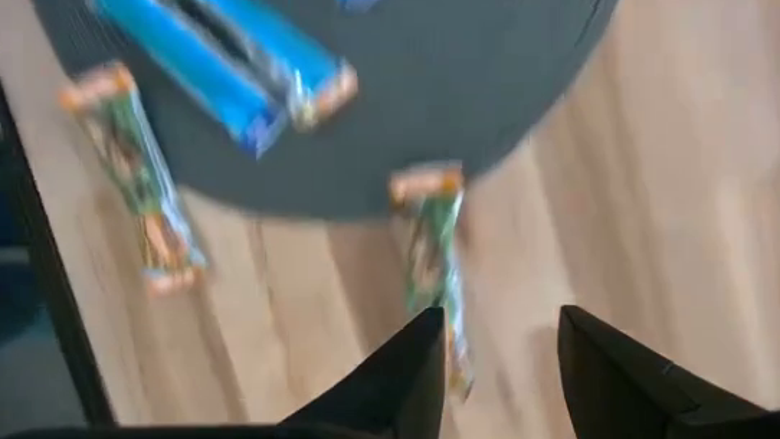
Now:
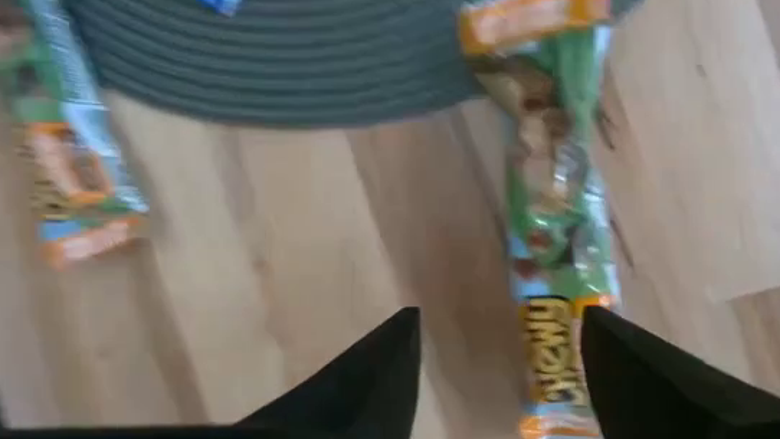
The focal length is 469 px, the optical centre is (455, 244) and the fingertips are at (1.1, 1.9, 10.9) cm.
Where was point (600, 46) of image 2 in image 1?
[457, 206]
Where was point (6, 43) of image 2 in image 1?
[130, 169]
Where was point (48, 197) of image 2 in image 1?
[151, 256]
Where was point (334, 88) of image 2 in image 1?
[319, 204]
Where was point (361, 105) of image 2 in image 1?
[333, 214]
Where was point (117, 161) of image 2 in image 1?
[187, 233]
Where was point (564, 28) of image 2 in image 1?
[439, 195]
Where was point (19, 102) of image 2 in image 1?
[137, 204]
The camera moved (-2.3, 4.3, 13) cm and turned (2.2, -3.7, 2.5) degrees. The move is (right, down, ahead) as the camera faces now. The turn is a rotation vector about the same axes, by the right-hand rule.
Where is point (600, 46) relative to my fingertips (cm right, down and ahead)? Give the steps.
Same point in image 1: (457, 206)
Lens distortion: small
Without the rotation = (457, 206) rotated by (-2.2, 3.7, -2.5) degrees = (486, 223)
Shift in y = 223 - 46 = 177 px
Pixels from centre = 223 - 244 = -21 px
Depth = (focal length × move down - pixels from centre × move ahead) / shift = (469 × 4.3 - (-21) × 13) / 177 = (2016.7 - (-273)) / 177 = 2289.7 / 177 = 12.9 cm
Right of the camera = (x - centre x) × depth / focal length = (600 - 455) × 12.9 / 469 = 4.0 cm
Down from the camera = (y - centre y) × depth / focal length = (46 - 244) × 12.9 / 469 = -5.4 cm
Offset = (right, down, depth) - fingertips = (4.0, -5.4, 12.9) - (1.1, 1.9, 10.9) = (2.9, -7.3, 2.0) cm
Would the fingertips close on that exact spot? no
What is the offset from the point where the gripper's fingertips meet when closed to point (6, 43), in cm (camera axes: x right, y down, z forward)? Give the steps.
Same point in image 1: (130, 169)
Lens distortion: small
Without the rotation = (130, 169) rotated by (-2.2, 3.7, -2.5) degrees = (172, 203)
Shift in x = 172 - 6 = 166 px
Pixels from centre = 172 - 455 = -283 px
Depth = (focal length × move right - pixels from centre × move ahead) / shift = (469 × (-2.3) - (-283) × 13) / 166 = (-1078.7 - (-3679)) / 166 = 2600.3 / 166 = 15.7 cm
Right of the camera ≈ -15.2 cm
Down from the camera ≈ -6.8 cm
Offset = (right, down, depth) - fingertips = (-15.2, -6.8, 15.7) - (1.1, 1.9, 10.9) = (-16.3, -8.7, 4.8) cm
Would the fingertips close on that exact spot? no
